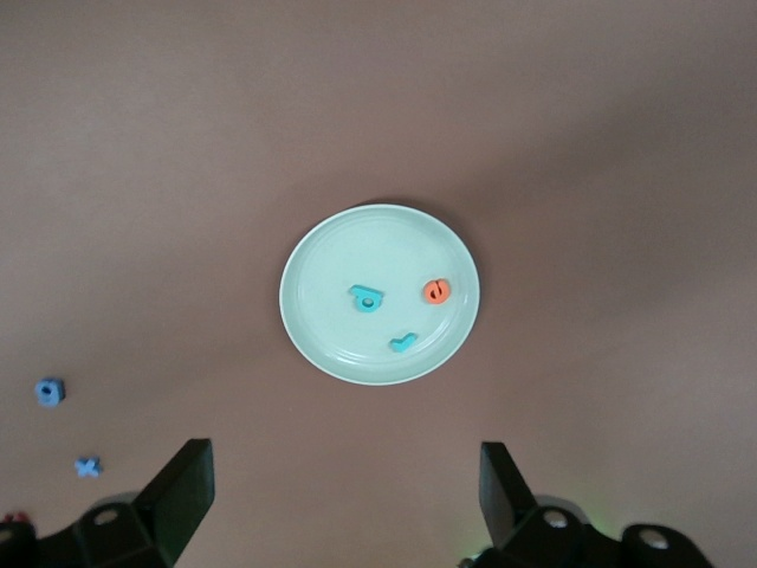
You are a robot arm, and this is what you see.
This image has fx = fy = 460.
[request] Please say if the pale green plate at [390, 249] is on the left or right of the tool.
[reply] Hmm, right.
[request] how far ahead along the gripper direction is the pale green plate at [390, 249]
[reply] That'd be 29.9 cm.
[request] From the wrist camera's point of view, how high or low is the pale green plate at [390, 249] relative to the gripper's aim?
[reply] The pale green plate at [390, 249] is 6.2 cm up.
